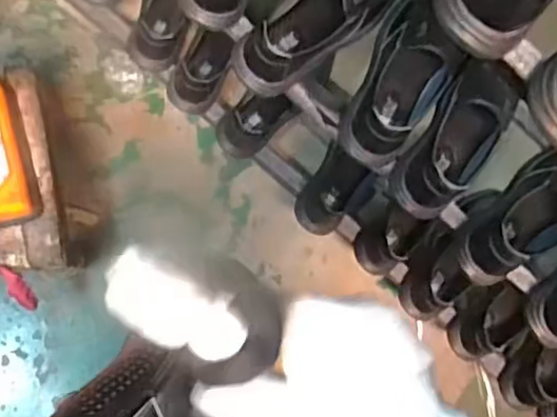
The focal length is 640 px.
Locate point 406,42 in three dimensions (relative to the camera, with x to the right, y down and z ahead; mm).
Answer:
(161, -209, 879)

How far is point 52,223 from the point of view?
89.9cm

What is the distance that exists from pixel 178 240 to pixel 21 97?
1.297 ft

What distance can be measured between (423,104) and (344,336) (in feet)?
2.19

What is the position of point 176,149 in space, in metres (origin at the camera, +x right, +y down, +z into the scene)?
(-0.204, -0.116, 1.286)

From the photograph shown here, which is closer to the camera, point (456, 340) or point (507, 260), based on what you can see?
point (507, 260)

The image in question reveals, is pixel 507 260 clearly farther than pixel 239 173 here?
No

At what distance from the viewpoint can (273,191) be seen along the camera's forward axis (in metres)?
1.30

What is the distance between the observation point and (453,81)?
87.7cm

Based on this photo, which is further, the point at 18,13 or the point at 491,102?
the point at 18,13

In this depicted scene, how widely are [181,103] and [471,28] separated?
662 millimetres

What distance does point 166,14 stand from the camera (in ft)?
3.86

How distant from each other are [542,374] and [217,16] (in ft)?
3.04

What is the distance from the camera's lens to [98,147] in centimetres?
124.7

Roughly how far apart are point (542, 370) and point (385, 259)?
16.21 inches

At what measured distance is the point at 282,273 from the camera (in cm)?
134.6

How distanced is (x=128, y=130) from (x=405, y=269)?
0.61 metres

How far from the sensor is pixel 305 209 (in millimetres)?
1182

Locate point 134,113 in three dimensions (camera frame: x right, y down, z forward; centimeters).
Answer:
(-28.8, -18.7, 128.8)

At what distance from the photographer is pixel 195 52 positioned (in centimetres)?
117.9

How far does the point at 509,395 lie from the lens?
1.25 m
